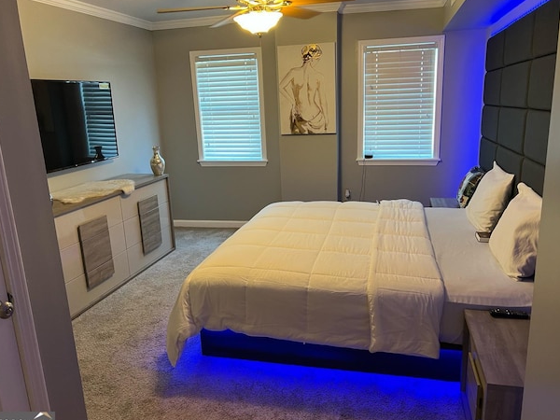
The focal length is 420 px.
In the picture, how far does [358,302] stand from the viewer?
86.9 inches

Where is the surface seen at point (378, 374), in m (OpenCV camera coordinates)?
(0.57, 0.96, 2.44)

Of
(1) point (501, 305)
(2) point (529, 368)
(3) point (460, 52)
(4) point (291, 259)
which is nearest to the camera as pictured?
(2) point (529, 368)

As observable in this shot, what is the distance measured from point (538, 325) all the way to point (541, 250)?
0.20 meters

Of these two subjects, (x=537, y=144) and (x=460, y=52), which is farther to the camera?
(x=460, y=52)

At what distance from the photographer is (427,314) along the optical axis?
213cm

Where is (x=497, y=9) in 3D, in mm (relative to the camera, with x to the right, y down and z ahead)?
(1747, -1611, 3362)

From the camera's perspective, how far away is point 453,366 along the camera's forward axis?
7.42 feet

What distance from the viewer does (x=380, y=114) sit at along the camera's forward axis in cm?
475

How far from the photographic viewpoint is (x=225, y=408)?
88.6 inches

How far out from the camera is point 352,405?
2.22 metres

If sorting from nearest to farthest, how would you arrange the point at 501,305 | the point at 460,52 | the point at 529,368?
the point at 529,368
the point at 501,305
the point at 460,52

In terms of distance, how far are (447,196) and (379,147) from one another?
3.11ft

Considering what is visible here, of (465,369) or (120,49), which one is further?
(120,49)

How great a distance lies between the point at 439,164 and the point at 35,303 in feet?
14.0

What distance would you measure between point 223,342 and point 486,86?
3.32m

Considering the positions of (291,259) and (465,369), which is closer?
(465,369)

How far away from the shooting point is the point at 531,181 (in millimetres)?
2527

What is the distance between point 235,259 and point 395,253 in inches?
38.7

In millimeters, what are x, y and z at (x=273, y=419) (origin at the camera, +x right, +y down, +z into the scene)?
(-31, 1072, 2155)

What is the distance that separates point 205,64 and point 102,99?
1.43 meters

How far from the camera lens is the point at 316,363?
2.47 metres

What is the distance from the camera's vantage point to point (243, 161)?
526cm
